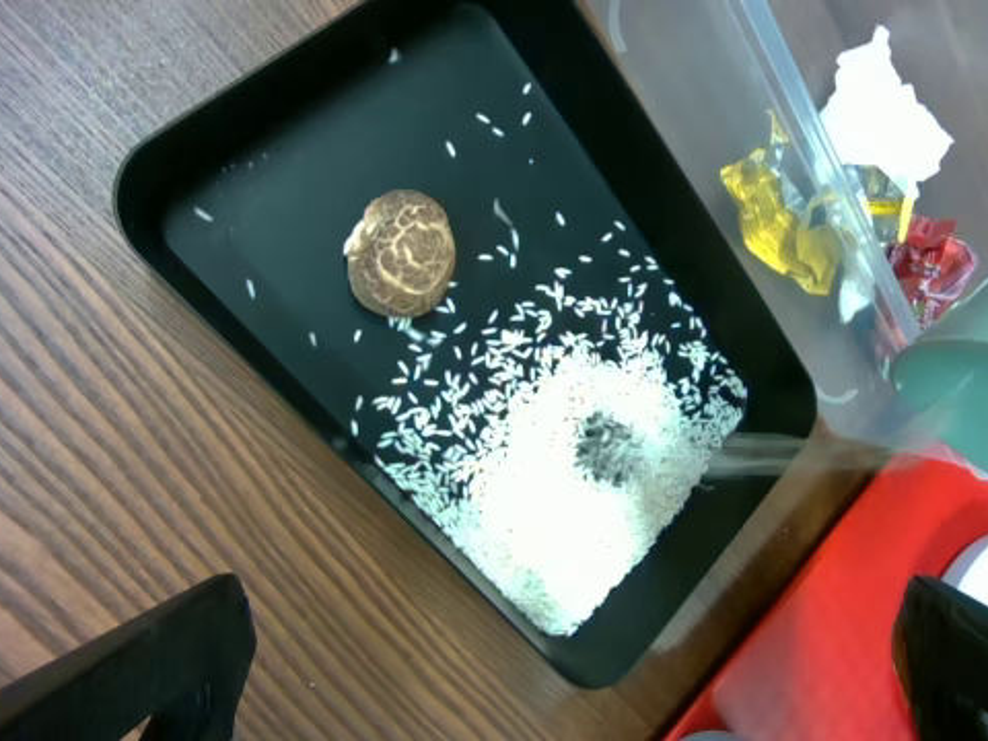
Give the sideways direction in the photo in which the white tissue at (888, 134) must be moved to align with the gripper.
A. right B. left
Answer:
B
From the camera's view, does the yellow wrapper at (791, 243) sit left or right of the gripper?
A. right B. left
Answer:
A
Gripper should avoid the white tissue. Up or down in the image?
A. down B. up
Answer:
A
